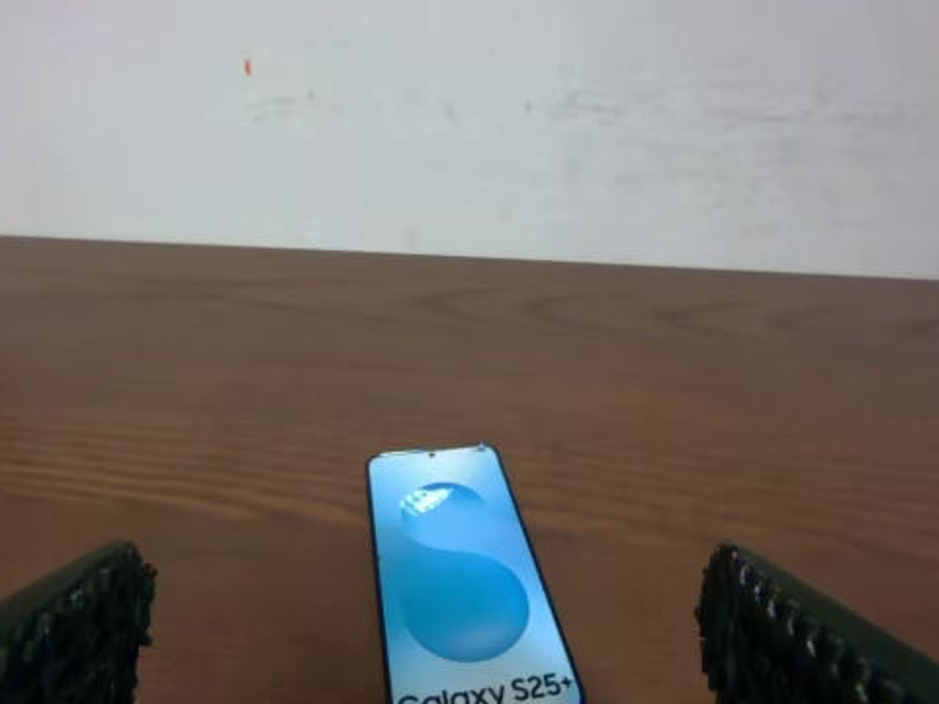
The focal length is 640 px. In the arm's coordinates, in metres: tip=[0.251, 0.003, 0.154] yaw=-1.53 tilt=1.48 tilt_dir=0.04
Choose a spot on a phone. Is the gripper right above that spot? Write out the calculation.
Phone: at (464, 579)
Where the gripper would land: below the image
Offset right in the image ≈ 0.019 m
Offset up in the image ≈ 0.128 m
Image right, in the arm's axes = (cos(yaw), sin(yaw)) = (cos(-1.53), sin(-1.53)) = (0.041, -0.999)
Image up, in the arm's axes = (-sin(yaw), cos(yaw)) = (0.999, 0.041)
Move = offset right × image right + offset up × image up = 0.019 × (0.041, -0.999) + 0.128 × (0.999, 0.041) = (0.129, -0.014) m
Target = tip + move = (0.251, 0.003) + (0.129, -0.014) = (0.380, -0.011) m
Length of the move = √(0.129² + (-0.014)²) = 0.130 m
Lined up (within 0.02 m)? 0.130 ≥ 0.02, so no
